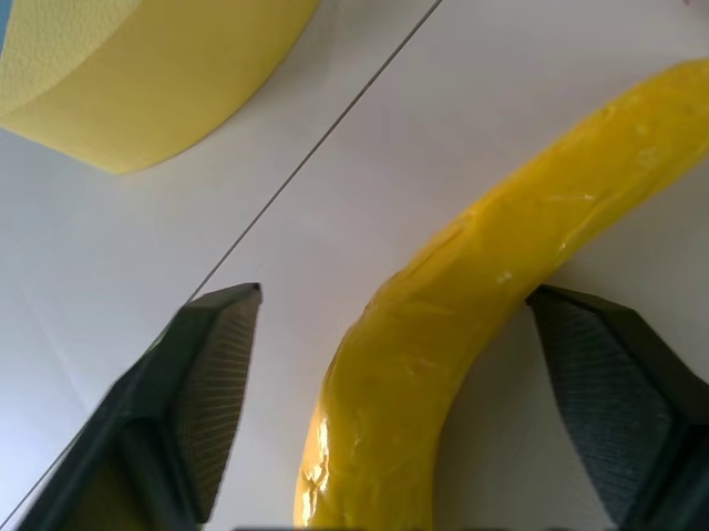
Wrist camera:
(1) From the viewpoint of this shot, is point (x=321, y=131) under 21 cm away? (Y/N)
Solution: Y
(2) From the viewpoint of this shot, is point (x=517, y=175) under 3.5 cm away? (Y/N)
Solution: N
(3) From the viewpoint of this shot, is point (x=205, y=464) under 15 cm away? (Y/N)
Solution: Y
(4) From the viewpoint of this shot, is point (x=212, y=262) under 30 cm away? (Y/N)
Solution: Y
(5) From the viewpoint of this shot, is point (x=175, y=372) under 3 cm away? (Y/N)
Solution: N
